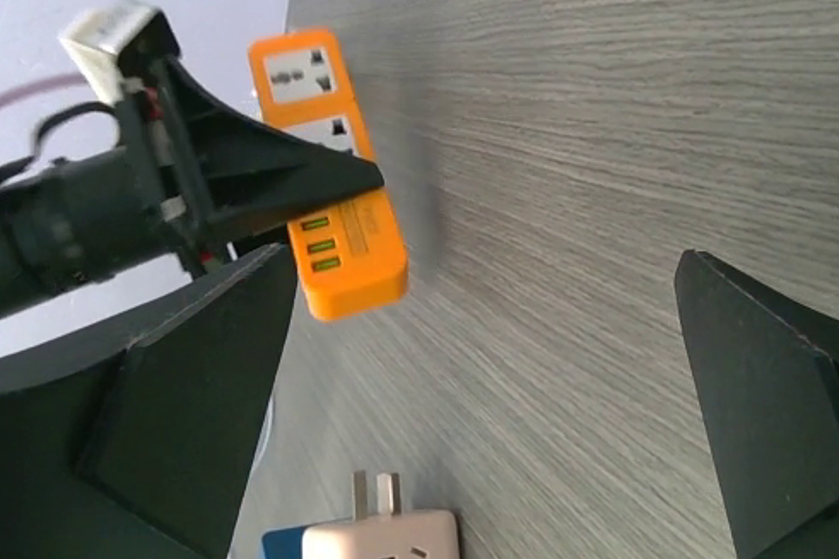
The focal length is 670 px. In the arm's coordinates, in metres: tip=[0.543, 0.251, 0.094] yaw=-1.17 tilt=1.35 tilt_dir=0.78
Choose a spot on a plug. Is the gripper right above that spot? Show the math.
Plug: at (395, 551)
Where the gripper would land: (708, 282)
Gap right in the picture ≈ -0.150 m
Gap up in the picture ≈ -0.098 m
Picture right, in the arm's axes = (cos(yaw), sin(yaw)) = (cos(-1.17), sin(-1.17)) = (0.390, -0.921)
Picture up, in the arm's axes = (-sin(yaw), cos(yaw)) = (0.921, 0.390)
Move = gap right × picture right + gap up × picture up = -0.150 × (0.390, -0.921) + (-0.098) × (0.921, 0.390) = (-0.149, 0.100) m
Target = tip + move = (0.543, 0.251) + (-0.149, 0.100) = (0.394, 0.351) m
Distance to move = √((-0.149)² + 0.100²) = 0.179 m
Lined up (within 0.02 m)? 0.179 ≥ 0.02, so no
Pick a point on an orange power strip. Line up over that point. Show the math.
Orange power strip: at (349, 247)
Where the gripper would land: (708, 282)
Gap right in the picture ≈ -0.160 m
Gap up in the picture ≈ 0.028 m
Picture right, in the arm's axes = (cos(yaw), sin(yaw)) = (cos(-1.17), sin(-1.17)) = (0.390, -0.921)
Picture up, in the arm's axes = (-sin(yaw), cos(yaw)) = (0.921, 0.390)
Move = gap right × picture right + gap up × picture up = -0.160 × (0.390, -0.921) + 0.028 × (0.921, 0.390) = (-0.037, 0.158) m
Target = tip + move = (0.543, 0.251) + (-0.037, 0.158) = (0.506, 0.409) m
Distance to move = √((-0.037)² + 0.158²) = 0.162 m
Lined up already (within 0.02 m)? 0.162 ≥ 0.02, so no
